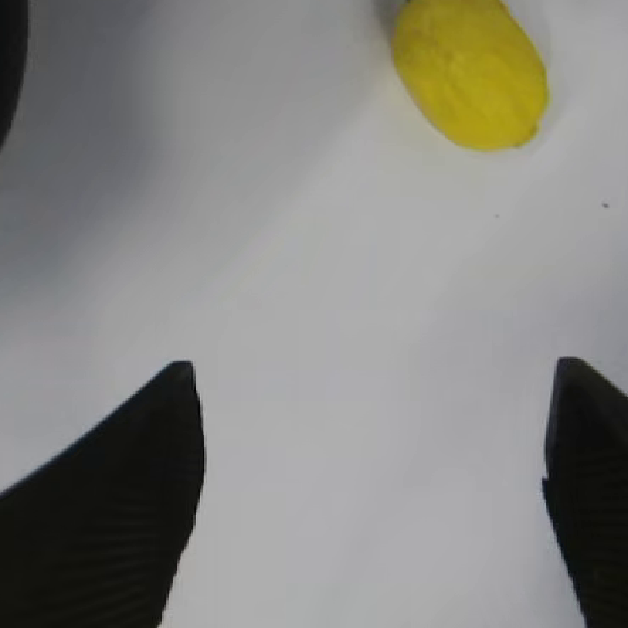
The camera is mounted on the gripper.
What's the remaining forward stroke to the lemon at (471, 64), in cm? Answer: 14.4 centimeters.
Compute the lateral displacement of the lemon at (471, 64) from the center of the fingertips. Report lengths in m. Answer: Best guess: 0.036 meters right.
